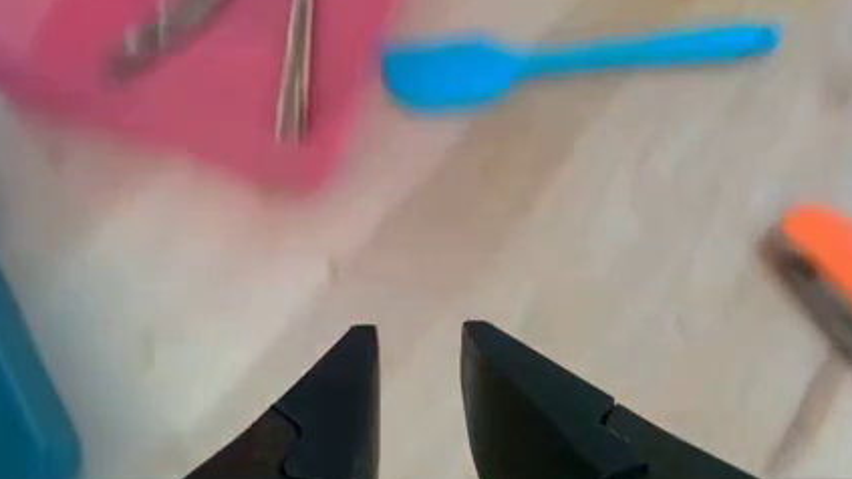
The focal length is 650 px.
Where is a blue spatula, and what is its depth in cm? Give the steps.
Position in the image: (450, 75)
Endpoints: (388, 82), (779, 43)
Apparent size = sqrt((779 - 388)^2 + (82 - 43)^2) = 393 px
True size: about 20.4 cm
Depth = focal length * true size / apparent size = 650 * 20.4 / 393 = 33.7 cm
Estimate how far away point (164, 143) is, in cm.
30.4
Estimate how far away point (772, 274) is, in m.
0.29
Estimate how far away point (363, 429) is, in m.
0.07
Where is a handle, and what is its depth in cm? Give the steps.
Position in the image: (714, 45)
Endpoints: (527, 63), (780, 39)
Apparent size = sqrt((780 - 527)^2 + (63 - 39)^2) = 254 px
True size: about 13.4 cm
Depth = focal length * true size / apparent size = 650 * 13.4 / 254 = 34.3 cm
